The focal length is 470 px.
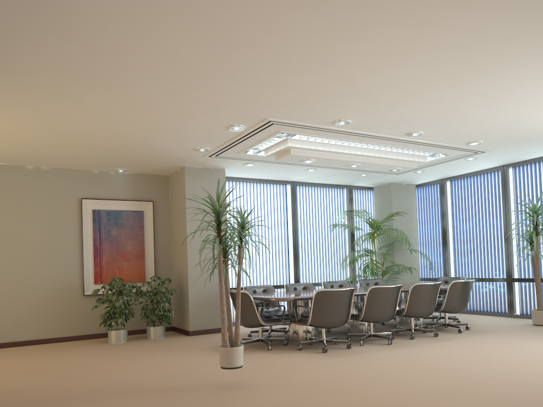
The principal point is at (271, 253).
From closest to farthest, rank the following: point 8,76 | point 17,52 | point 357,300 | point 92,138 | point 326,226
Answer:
point 17,52 → point 8,76 → point 92,138 → point 357,300 → point 326,226

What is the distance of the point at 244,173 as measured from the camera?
30.2 feet

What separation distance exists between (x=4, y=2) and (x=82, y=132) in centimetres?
306

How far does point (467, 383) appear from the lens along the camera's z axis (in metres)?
4.44

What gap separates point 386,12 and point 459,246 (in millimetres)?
7860

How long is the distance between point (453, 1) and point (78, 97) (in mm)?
3711

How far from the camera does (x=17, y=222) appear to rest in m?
7.85

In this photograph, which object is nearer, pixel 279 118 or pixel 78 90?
pixel 78 90

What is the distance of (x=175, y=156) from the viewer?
768cm

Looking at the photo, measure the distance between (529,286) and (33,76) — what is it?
8957 mm

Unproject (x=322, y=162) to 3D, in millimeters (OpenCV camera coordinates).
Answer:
(843, -1489, 7707)

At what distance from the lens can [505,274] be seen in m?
9.47

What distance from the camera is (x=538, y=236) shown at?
8009 millimetres

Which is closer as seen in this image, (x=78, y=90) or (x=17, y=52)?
(x=17, y=52)

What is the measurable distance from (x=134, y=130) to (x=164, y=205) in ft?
9.94

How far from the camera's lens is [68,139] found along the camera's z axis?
256 inches

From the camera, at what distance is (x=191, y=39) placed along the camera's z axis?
12.5 ft

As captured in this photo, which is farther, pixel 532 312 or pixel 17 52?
pixel 532 312

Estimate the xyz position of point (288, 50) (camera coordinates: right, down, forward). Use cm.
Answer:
(14, -176, 405)

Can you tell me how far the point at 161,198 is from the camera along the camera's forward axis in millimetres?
9099

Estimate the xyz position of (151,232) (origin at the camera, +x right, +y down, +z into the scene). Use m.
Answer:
(-2.29, -0.39, 8.92)

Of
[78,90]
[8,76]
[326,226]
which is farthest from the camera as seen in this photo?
[326,226]

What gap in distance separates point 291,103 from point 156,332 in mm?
4666
